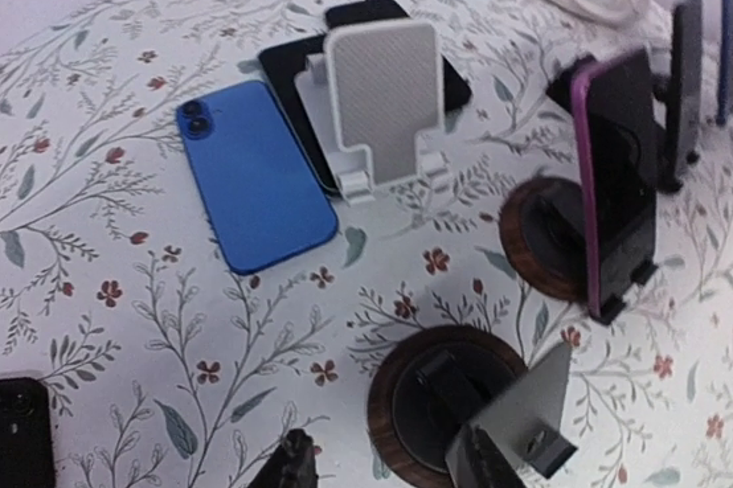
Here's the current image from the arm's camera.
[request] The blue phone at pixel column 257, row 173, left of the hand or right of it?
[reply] Left
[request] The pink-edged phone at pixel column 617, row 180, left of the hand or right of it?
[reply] Right
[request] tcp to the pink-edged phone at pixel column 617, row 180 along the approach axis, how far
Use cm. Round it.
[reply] ~14 centimetres
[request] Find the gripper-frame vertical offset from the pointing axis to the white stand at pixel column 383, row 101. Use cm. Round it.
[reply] Up: 4 centimetres
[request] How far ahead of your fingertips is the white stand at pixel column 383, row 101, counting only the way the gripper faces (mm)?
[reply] ~180 millimetres
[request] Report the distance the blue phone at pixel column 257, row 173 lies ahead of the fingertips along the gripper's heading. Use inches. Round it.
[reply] ~8 inches
